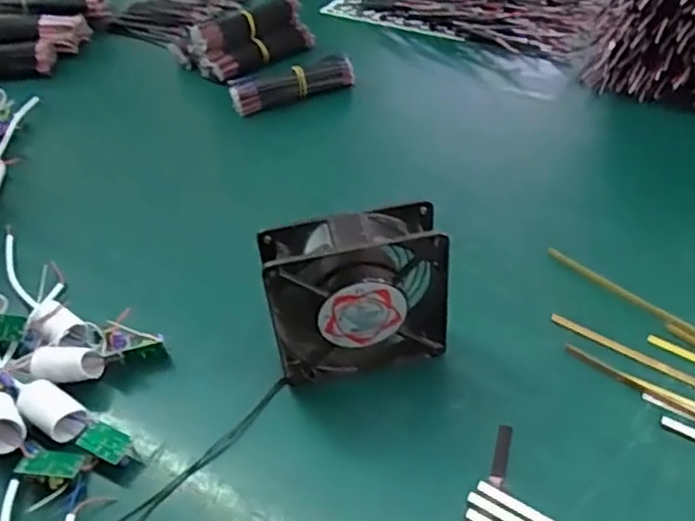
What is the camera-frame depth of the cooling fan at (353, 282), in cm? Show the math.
Edges: (264, 290), (449, 252)
Real span across the line of sight ~ 13.1 cm
Apparent span = sqrt((449 - 264)**2 + (290 - 252)**2) = 189 px
Focal length ~ 670 px
Depth = focal length * real span / apparent span = 670 * 13.1 / 189 = 46.4 cm
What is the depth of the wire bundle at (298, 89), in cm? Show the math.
Edges: (232, 103), (353, 68)
Real span across the line of sight ~ 15.1 cm
Apparent span = sqrt((353 - 232)**2 + (103 - 68)**2) = 126 px
Depth = focal length * real span / apparent span = 670 * 15.1 / 126 = 80.3 cm
